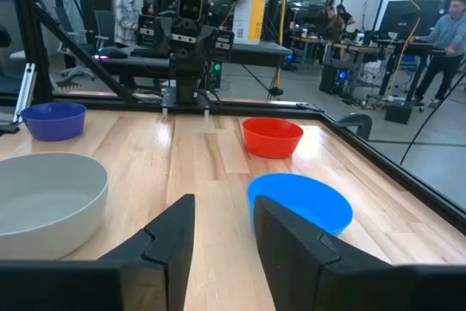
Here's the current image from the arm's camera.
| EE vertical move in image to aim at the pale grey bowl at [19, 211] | down |
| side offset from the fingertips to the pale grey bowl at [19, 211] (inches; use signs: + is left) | 9.1 |
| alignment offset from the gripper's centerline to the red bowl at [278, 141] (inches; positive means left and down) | -4.8, 3.7 |
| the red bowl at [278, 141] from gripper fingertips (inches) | 16.4 |
